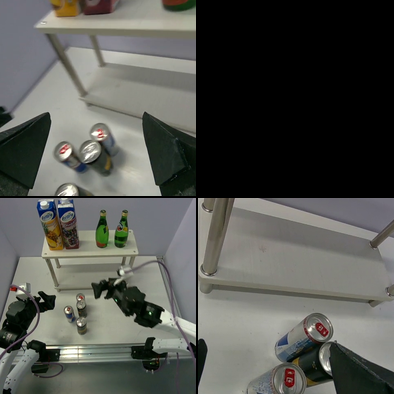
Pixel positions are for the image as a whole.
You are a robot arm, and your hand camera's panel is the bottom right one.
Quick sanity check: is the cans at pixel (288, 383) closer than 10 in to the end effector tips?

Yes.

